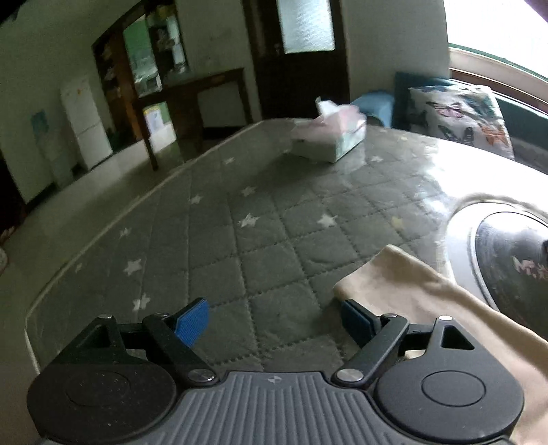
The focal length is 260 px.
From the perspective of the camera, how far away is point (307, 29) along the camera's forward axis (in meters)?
1.739

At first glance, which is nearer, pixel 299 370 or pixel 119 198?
pixel 299 370

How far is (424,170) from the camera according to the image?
34.0cm

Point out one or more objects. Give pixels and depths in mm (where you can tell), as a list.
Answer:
- round dark inset plate [510, 259]
- tissue box [328, 140]: 362 mm

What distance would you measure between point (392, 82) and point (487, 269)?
1.824m

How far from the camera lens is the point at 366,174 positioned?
13.69 inches

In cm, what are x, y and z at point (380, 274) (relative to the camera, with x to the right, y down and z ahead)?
(9.0, 2.9, 20.8)

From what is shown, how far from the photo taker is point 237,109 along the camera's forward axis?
7.428 ft

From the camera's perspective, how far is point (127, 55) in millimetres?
2685

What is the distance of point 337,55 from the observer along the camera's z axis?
1.582 metres

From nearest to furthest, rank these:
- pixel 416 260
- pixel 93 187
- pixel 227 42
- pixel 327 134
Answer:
1. pixel 416 260
2. pixel 327 134
3. pixel 227 42
4. pixel 93 187

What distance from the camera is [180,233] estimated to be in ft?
0.991

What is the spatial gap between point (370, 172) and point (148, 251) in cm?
32.4

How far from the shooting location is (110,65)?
2669 mm

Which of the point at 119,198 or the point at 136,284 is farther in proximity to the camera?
the point at 119,198

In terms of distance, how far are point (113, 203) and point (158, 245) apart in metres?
2.163

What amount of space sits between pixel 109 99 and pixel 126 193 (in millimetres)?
2557

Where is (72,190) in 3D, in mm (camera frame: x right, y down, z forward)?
(-2741, -685, 2562)
